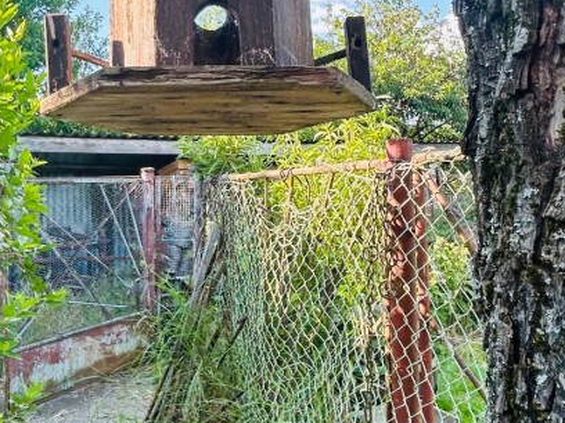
Depth reading at the metal fence post at [150, 237]?
16.2 feet
